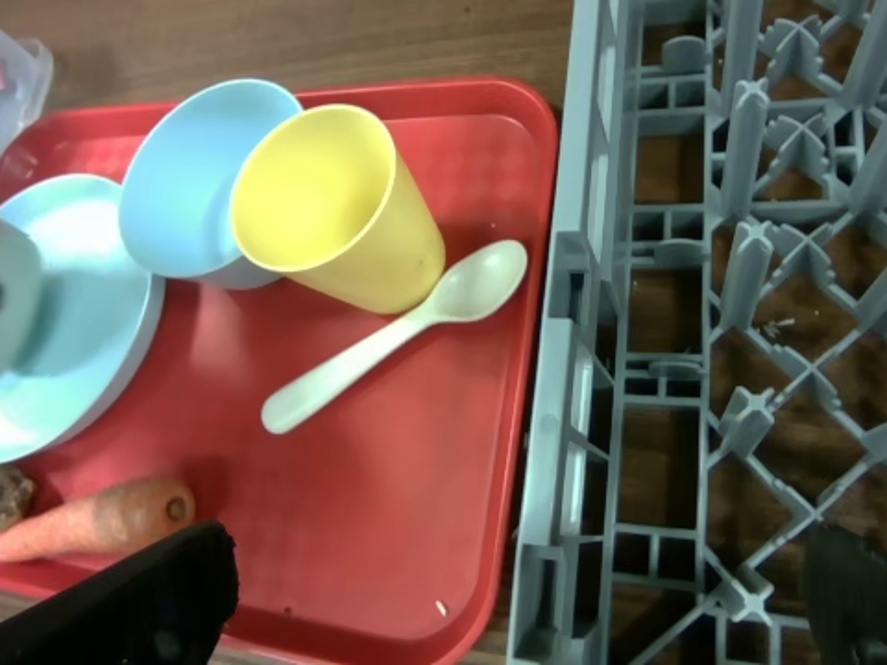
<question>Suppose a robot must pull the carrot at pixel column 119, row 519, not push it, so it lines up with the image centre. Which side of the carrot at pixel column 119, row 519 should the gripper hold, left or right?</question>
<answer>right</answer>
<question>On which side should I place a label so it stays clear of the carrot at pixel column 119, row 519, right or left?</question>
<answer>right</answer>
